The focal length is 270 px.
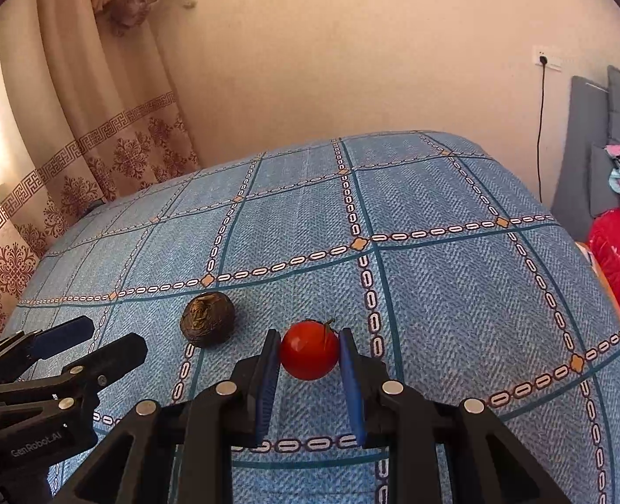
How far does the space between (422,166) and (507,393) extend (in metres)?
0.236

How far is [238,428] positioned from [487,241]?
20.0 centimetres

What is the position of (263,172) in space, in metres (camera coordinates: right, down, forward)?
(-0.064, -0.110, 0.361)

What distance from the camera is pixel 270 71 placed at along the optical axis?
32.23 inches

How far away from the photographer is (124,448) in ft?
0.146

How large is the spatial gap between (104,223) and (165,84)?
2.473ft

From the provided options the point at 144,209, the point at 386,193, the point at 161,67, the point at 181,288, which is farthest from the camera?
the point at 161,67

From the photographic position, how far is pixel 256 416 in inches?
2.64

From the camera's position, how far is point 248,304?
0.622ft

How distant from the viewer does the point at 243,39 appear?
73.2 cm

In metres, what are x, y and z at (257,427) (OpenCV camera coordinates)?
(-0.015, 0.050, 0.064)

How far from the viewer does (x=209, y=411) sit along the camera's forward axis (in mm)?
63

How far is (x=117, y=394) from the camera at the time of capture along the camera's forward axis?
0.476 feet

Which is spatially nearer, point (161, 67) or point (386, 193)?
point (386, 193)

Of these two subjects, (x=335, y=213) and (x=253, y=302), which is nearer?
(x=253, y=302)

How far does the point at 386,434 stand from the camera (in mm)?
61

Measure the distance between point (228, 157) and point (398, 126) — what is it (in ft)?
2.268
